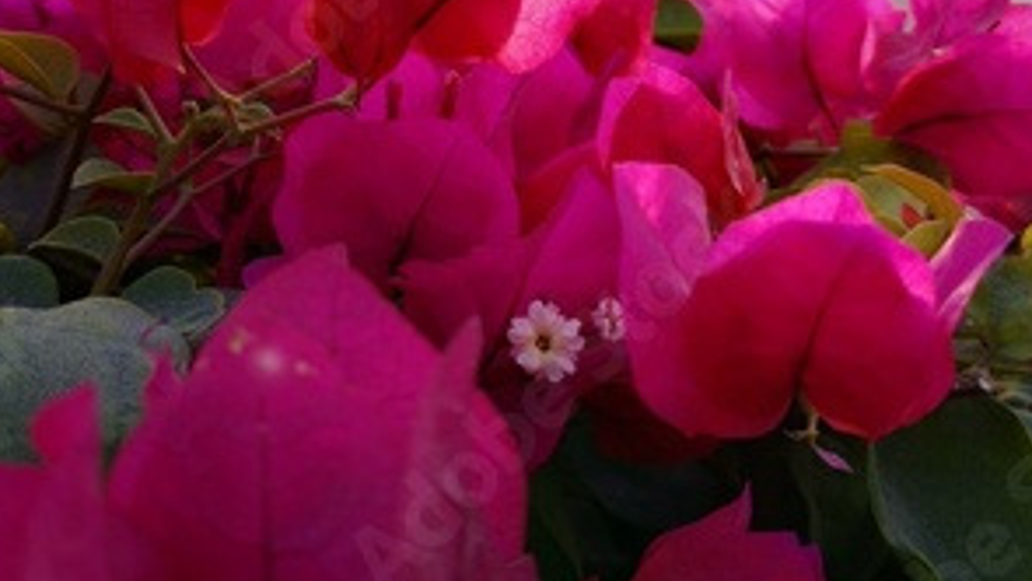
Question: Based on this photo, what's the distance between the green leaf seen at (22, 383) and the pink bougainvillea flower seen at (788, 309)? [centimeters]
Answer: 10.3 cm

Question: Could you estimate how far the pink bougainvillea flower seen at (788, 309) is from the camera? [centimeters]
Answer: 30.6 cm

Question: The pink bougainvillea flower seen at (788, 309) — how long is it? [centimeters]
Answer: 4.5 cm

